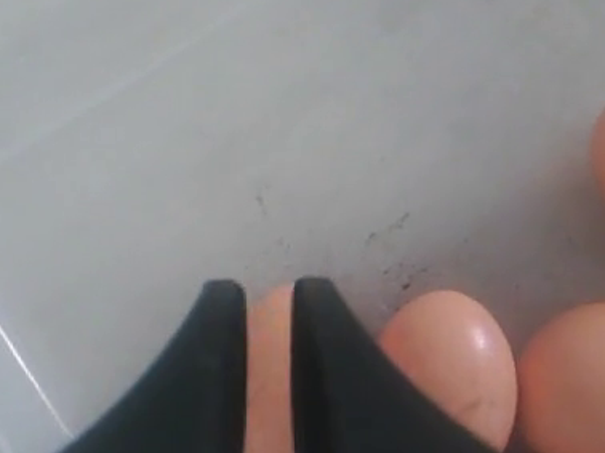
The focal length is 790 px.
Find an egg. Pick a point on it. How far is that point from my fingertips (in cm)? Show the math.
Where the fingertips would meet: at (276, 399), depth ≈ 12.0 cm
Egg: at (447, 354), depth ≈ 22.0 cm
Forward = object depth − fingertip depth = 22.0 − 12.0 = 10.0 cm
Right of the fingertips ≈ 4.9 cm
Down from the fingertips ≈ 1.4 cm
Distance = √(forward² + right² + down²) = √(10.0² + 4.9² + 1.4²) = 11.2 cm
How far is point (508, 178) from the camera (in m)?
0.269
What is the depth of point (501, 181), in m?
0.269
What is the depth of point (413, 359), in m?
0.223
